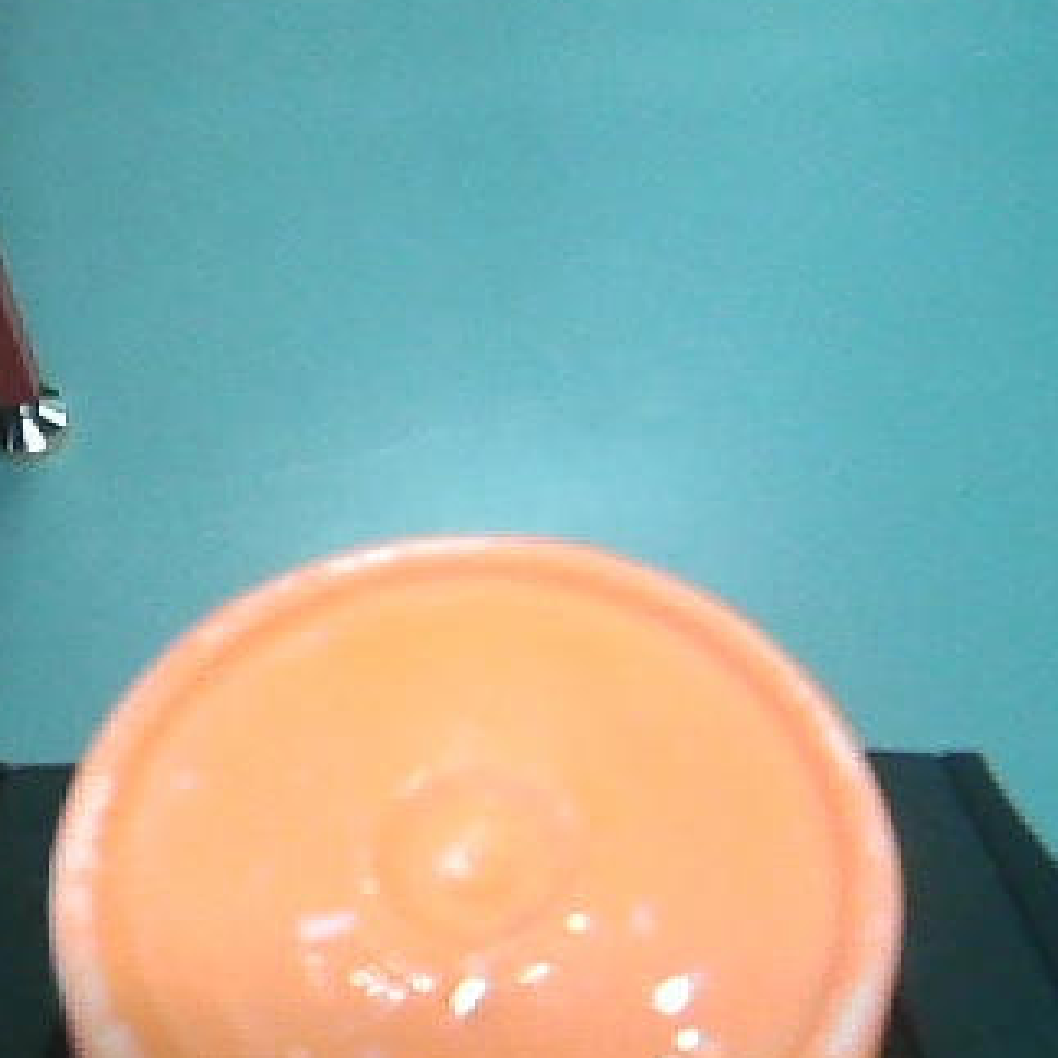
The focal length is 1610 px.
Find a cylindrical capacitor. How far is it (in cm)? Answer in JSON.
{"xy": [479, 886], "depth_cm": 10.4}
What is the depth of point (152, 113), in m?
1.631
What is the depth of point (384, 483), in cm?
137.3
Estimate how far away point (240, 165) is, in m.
1.577
